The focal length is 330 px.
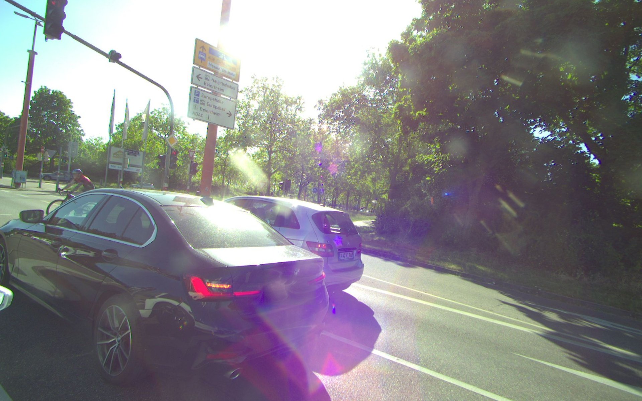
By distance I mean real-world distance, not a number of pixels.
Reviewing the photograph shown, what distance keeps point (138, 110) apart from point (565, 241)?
140 feet

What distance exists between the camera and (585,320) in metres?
6.79

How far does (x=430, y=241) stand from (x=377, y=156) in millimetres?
16134

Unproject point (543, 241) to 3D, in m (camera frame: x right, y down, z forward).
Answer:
(7.99, 1.10, 11.91)

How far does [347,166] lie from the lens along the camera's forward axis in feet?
103

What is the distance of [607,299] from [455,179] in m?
6.06

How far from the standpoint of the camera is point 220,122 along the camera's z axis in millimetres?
13306

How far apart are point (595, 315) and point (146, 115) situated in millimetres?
39262

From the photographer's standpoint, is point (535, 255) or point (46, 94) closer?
point (535, 255)

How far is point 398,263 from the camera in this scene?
1167 cm

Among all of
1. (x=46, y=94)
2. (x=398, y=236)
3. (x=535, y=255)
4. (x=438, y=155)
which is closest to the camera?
(x=535, y=255)

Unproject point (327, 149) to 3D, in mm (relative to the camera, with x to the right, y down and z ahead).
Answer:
(451, -5757, 32683)

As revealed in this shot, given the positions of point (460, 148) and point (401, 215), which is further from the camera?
point (401, 215)

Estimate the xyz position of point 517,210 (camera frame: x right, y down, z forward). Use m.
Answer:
(8.43, 0.02, 14.26)

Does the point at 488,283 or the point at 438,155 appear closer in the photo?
the point at 488,283

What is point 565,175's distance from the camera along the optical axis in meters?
13.7

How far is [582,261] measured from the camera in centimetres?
1076

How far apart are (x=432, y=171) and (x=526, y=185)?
4.40 m

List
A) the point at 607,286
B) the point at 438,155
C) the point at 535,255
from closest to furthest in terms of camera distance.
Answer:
1. the point at 607,286
2. the point at 535,255
3. the point at 438,155

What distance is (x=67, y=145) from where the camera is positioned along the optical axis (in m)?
53.5

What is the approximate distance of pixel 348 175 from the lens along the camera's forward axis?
30269 millimetres

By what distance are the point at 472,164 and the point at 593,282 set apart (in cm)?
579

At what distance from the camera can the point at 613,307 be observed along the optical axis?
316 inches
